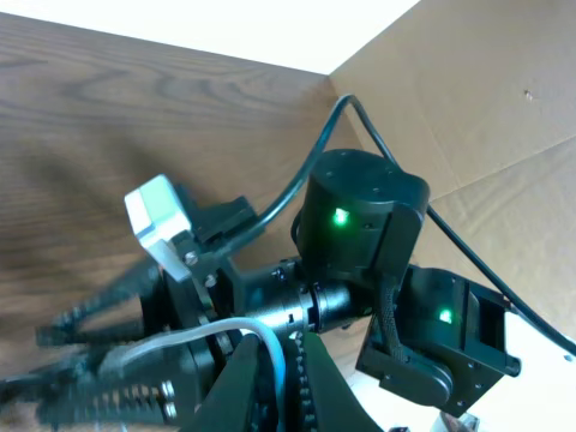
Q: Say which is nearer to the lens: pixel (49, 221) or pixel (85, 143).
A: Pixel (49, 221).
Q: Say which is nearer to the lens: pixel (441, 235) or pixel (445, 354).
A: Pixel (445, 354).
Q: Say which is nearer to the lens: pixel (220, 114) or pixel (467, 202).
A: Pixel (220, 114).
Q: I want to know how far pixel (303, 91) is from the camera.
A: About 898 mm.
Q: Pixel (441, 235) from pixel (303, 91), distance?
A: About 467 mm.
